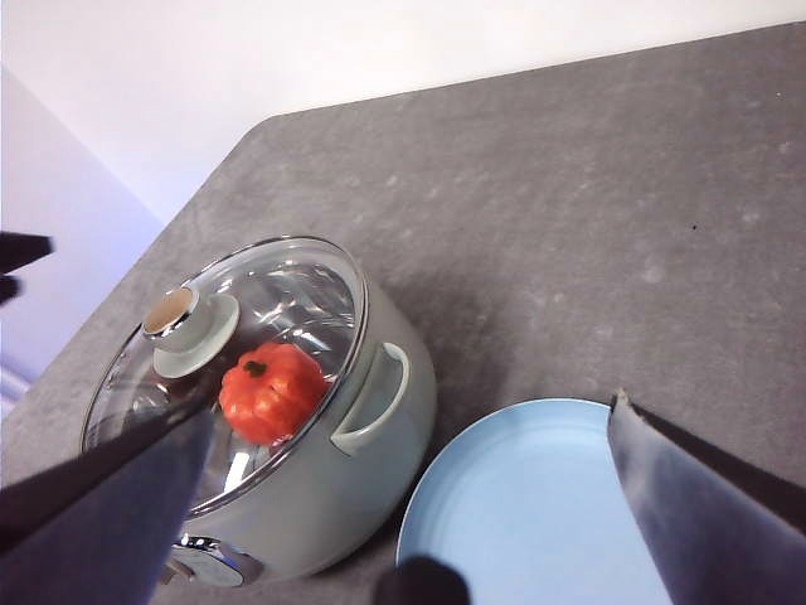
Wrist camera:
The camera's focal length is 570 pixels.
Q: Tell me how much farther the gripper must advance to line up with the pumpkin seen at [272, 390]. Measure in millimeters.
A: Around 251 mm.
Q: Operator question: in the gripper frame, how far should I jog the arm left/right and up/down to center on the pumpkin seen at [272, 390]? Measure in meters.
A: Left by 0.103 m; down by 0.140 m.
